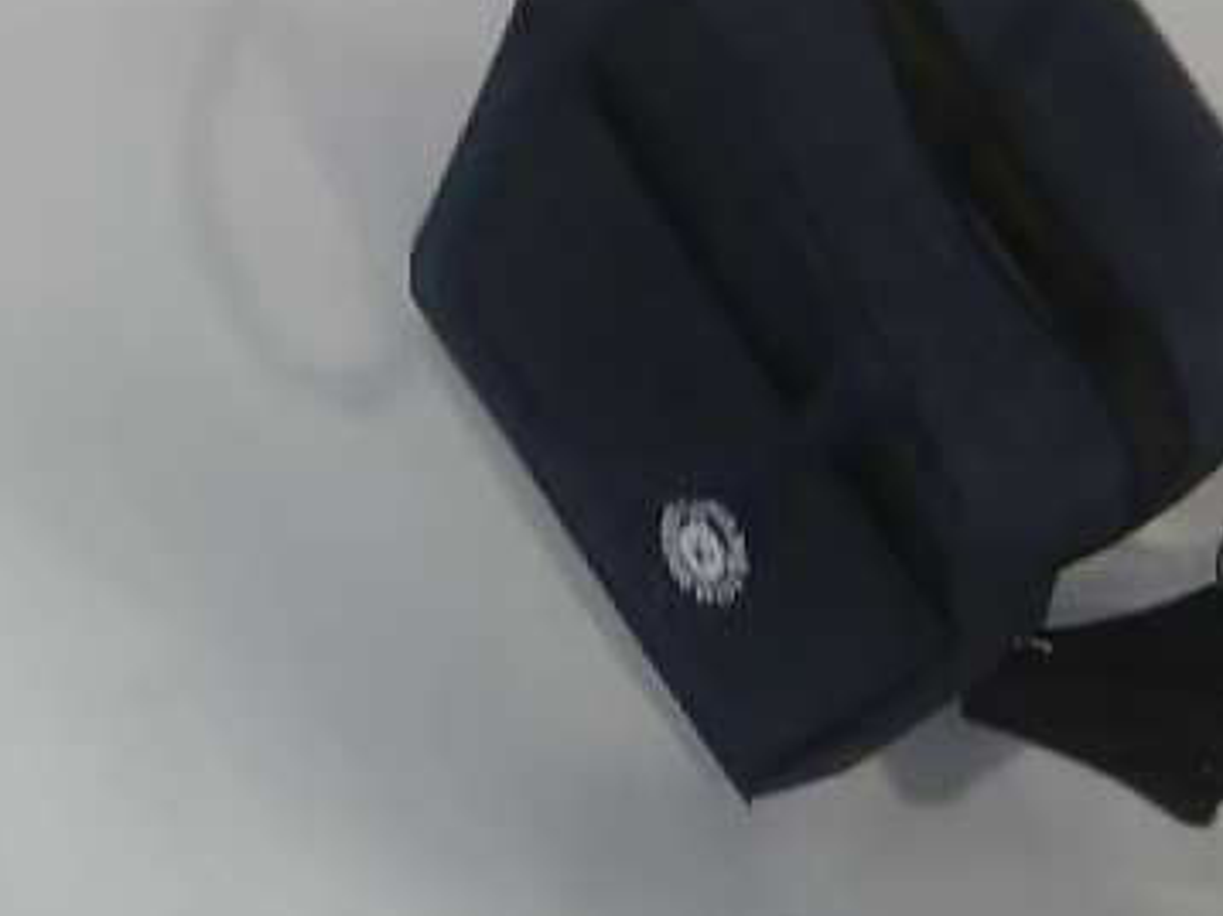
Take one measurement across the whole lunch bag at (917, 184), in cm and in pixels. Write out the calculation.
Actual size: about 21.1 cm
Edge pixels: (530, 467), (1146, 18)
Size in pixels = sqrt((1146 - 530)^2 + (467 - 18)^2) = 762 px
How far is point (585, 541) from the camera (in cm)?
53.4
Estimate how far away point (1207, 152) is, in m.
0.433
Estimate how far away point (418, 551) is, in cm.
54.9
